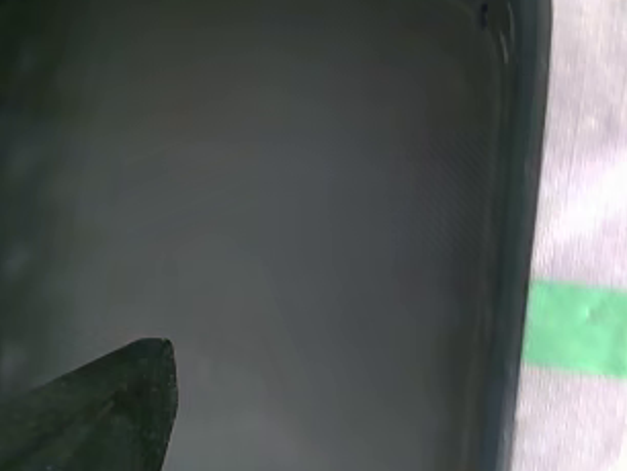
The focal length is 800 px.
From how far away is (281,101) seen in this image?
17.8 cm

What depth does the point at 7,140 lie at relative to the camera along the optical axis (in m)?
0.195

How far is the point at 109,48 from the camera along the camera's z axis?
187mm

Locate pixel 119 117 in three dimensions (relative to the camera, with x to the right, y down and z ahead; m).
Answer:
(-0.044, -0.027, 0.188)

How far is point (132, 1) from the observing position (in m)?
0.185

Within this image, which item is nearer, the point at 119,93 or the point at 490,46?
the point at 490,46

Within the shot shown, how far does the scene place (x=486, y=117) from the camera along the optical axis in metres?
0.168

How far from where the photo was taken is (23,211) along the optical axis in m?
0.196

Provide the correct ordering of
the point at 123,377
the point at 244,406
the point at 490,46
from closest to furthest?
the point at 123,377
the point at 490,46
the point at 244,406

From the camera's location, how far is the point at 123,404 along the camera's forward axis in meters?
0.092

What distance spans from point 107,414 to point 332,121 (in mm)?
102

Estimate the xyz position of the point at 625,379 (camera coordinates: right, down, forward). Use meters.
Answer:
(0.068, 0.032, 0.166)

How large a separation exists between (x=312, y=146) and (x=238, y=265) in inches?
1.26

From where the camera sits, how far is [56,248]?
19.4 cm

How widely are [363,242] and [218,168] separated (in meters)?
0.037

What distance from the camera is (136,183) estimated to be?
0.618 ft

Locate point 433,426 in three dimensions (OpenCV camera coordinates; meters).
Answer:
(0.027, 0.043, 0.175)

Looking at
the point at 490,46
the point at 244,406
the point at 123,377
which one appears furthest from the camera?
the point at 244,406

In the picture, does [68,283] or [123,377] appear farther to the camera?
[68,283]

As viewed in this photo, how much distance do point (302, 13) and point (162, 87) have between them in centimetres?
3.6

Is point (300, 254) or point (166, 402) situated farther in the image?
point (300, 254)

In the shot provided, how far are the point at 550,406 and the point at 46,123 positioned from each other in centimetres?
13.3

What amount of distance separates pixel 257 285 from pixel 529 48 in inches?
3.57
